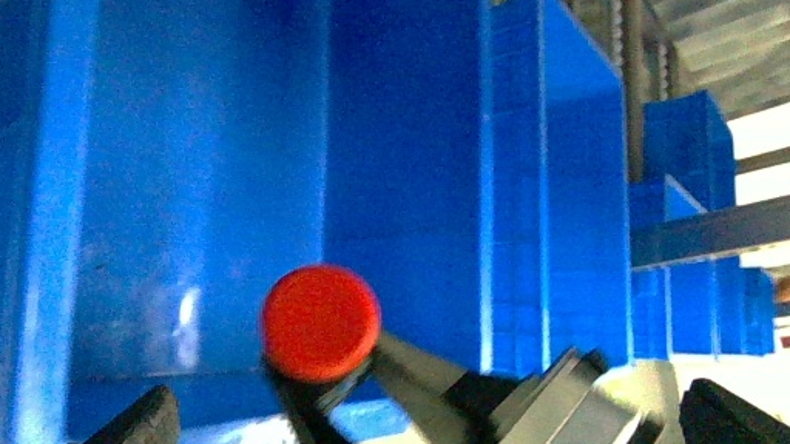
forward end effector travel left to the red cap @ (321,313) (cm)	8
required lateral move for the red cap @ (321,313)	left
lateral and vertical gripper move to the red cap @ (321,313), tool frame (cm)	left by 2 / down by 4
